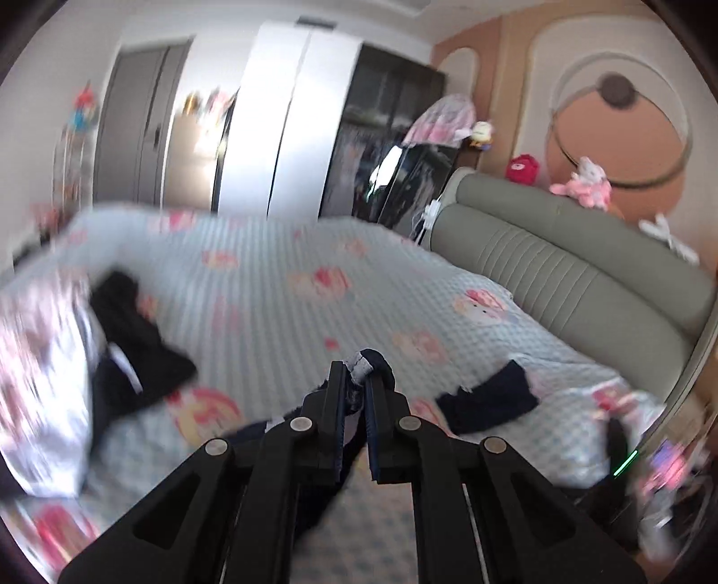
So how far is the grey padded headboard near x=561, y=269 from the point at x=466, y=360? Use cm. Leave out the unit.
55.7
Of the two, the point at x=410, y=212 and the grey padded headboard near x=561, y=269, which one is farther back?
point at x=410, y=212
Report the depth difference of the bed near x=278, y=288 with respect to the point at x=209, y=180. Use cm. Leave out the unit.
-101.3
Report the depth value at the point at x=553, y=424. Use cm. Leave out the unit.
39.0
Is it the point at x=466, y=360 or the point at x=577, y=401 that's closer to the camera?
point at x=577, y=401
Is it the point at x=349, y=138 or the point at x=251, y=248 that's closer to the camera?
point at x=251, y=248
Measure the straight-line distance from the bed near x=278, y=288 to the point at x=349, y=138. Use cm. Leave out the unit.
166.0
